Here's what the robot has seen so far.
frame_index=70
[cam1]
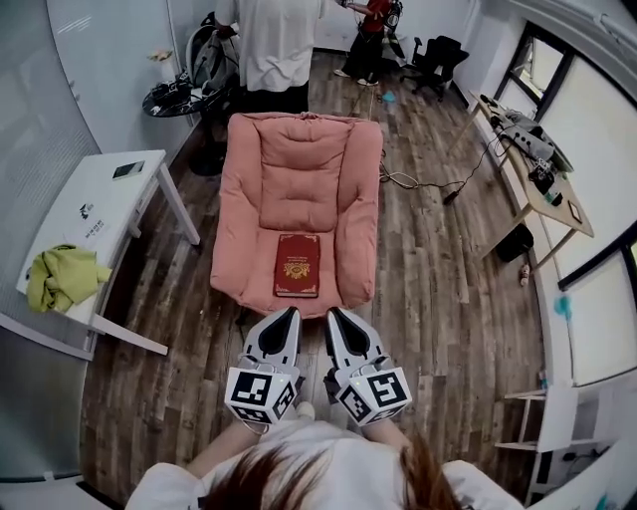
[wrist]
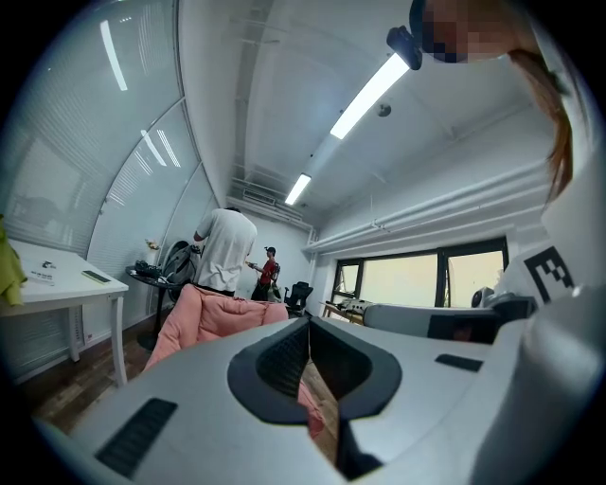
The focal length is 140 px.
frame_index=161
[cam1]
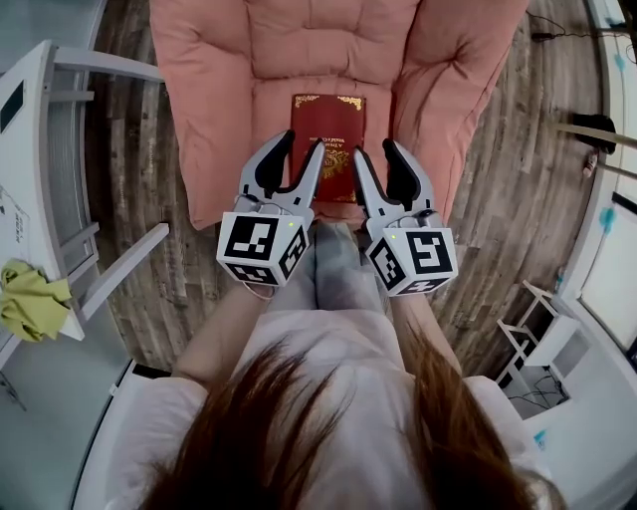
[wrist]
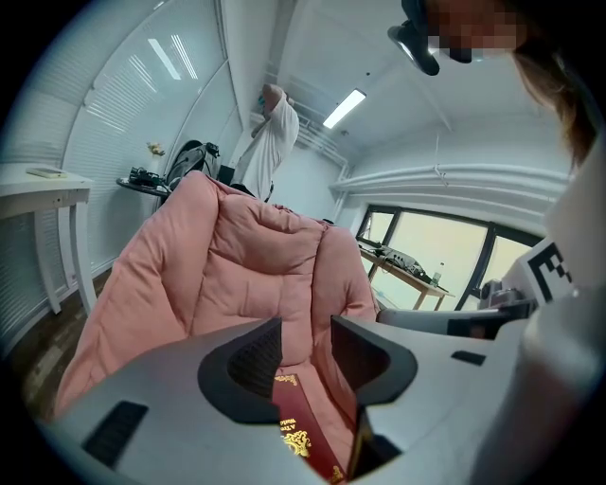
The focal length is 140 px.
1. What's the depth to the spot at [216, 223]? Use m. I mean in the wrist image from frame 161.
0.37 metres
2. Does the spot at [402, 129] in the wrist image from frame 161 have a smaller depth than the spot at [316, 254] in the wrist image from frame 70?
Yes
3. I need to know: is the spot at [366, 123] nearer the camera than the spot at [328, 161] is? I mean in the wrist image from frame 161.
Yes
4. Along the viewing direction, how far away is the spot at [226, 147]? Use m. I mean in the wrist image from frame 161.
2.39 metres
